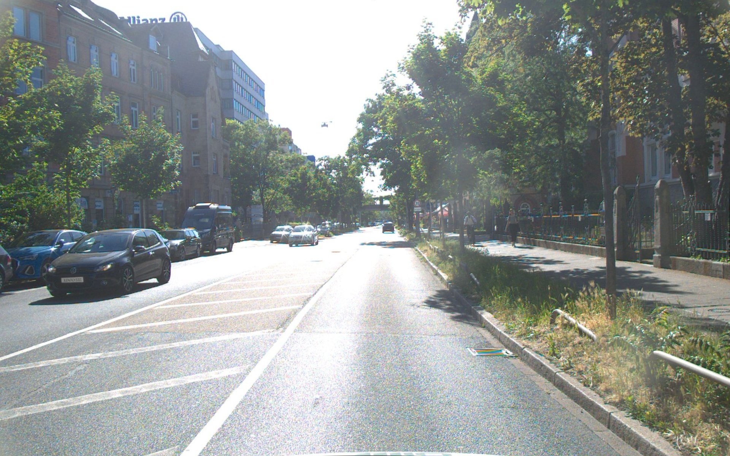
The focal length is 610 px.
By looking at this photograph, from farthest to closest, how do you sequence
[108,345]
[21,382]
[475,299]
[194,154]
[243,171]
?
[243,171] > [194,154] > [475,299] > [108,345] > [21,382]

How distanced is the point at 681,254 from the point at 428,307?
6281mm

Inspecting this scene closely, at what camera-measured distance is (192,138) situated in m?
60.1

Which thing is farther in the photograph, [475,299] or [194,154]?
[194,154]

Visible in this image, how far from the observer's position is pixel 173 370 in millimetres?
6584

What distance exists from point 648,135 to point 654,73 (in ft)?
5.24

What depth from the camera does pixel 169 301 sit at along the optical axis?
41.1ft

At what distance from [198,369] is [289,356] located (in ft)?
3.66

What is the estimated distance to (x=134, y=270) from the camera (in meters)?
14.6

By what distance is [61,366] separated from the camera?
661 centimetres

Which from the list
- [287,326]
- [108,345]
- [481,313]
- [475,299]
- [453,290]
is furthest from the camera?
[453,290]

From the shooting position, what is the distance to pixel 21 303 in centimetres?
1357

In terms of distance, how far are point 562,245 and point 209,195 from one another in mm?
43853

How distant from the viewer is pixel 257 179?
258ft

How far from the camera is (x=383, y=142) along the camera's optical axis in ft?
167

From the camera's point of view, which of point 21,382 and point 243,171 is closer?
point 21,382

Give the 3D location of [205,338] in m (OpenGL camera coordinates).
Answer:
(-2.27, -1.48, -8.42)

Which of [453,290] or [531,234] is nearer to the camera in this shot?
[453,290]

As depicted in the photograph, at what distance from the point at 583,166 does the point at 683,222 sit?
24707mm

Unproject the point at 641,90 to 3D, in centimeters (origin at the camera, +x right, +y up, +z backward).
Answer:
(585, 277, -1330)

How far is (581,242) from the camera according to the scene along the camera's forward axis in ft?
69.9

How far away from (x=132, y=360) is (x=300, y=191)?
59.1m

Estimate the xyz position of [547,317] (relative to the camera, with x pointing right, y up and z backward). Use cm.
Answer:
(233, -117, -810)
